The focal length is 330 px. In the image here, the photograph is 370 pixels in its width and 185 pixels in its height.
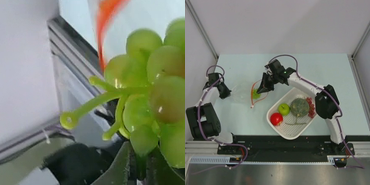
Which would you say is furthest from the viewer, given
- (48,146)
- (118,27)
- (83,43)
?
(48,146)

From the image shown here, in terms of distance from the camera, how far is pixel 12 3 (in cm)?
58.4

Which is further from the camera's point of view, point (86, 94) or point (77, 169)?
point (86, 94)

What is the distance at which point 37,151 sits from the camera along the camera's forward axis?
0.810 m

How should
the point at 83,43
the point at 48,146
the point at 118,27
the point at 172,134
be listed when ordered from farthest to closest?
the point at 48,146
the point at 83,43
the point at 118,27
the point at 172,134

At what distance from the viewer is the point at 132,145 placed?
131mm

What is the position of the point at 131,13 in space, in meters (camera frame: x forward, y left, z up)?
(0.395, -0.046, 0.095)

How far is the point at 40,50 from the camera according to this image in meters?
0.681

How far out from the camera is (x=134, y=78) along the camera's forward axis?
0.148 meters

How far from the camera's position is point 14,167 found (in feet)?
2.581

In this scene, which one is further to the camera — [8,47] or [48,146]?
[48,146]

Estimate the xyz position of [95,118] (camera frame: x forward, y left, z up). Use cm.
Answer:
(63.3, -0.7, -4.9)

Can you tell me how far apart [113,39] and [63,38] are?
0.181 metres

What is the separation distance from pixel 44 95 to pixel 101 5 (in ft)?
1.198

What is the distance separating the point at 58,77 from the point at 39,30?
0.118 metres

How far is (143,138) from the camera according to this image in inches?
5.20

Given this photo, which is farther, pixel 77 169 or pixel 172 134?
pixel 77 169

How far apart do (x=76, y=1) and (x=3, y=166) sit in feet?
1.456

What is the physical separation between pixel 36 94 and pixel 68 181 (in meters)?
0.360

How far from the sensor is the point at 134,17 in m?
0.393

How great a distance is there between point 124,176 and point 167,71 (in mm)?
57

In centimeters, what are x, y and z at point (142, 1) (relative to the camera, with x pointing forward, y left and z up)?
(36.7, -5.5, 10.2)

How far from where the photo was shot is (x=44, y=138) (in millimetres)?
823
